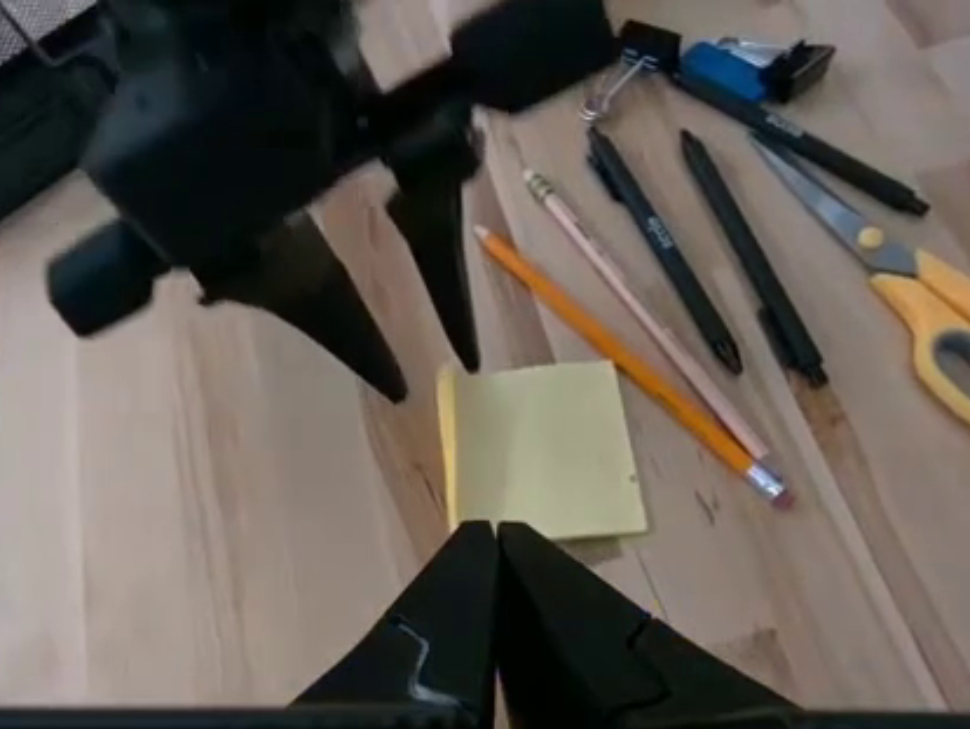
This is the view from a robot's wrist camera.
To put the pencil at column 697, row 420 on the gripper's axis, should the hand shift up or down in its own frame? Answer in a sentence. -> It's down in the gripper's frame.
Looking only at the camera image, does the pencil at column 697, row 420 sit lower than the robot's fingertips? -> No.
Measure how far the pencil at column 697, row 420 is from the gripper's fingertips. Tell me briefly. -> Close to 8.8 inches.
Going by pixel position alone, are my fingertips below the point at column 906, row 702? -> No.
